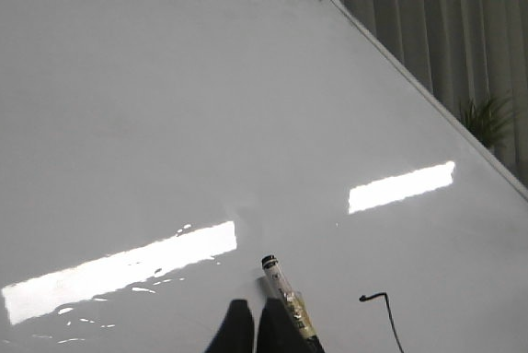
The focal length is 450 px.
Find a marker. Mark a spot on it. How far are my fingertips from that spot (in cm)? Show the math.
Where the fingertips would meet: at (253, 332), depth: about 11.6 cm
Marker: at (282, 290), depth: about 38.2 cm
Ahead = object depth - fingertip depth = 38.2 - 11.6 = 26.6 cm
Right of the fingertips: about 2.3 cm
Down from the fingertips: about 4.1 cm
Total distance = sqrt(ahead^2 + right^2 + down^2) = sqrt(26.6^2 + 2.3^2 + 4.1^2) = 27.0 cm
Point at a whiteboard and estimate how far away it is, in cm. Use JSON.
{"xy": [155, 147], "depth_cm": 45.7}
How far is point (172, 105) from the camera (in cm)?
50.3
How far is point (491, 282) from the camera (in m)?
0.500
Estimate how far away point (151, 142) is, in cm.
45.9
